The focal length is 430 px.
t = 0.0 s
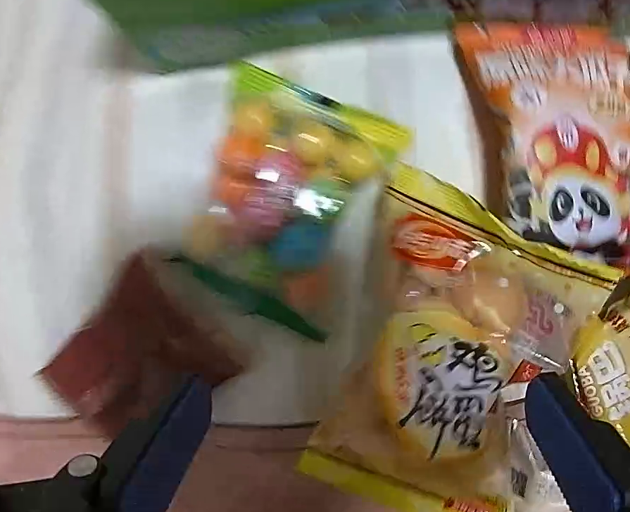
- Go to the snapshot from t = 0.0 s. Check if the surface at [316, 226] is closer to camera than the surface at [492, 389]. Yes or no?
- No
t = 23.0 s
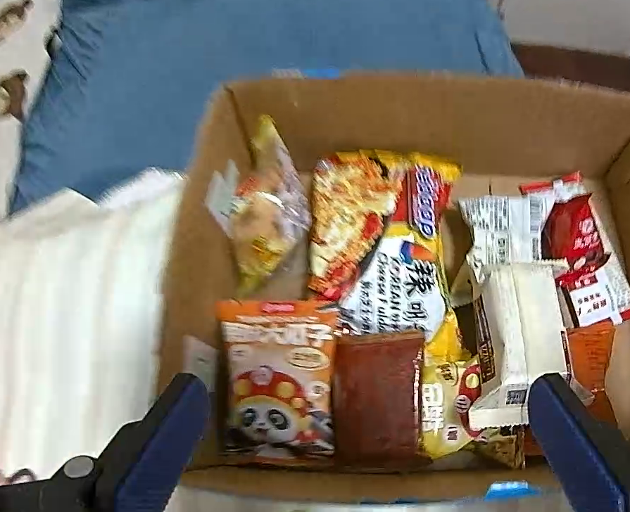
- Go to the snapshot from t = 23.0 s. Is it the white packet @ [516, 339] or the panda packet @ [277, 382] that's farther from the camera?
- Probably the panda packet.
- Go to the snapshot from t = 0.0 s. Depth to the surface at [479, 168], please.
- About 15.6 cm from the camera.
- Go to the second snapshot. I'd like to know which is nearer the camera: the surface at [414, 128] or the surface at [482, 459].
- The nearer one is the surface at [482, 459].
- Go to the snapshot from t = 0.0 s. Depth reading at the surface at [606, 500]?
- The surface at [606, 500] sits about 5.7 cm away.
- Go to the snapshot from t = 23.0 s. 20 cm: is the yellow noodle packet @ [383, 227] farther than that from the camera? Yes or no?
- Yes
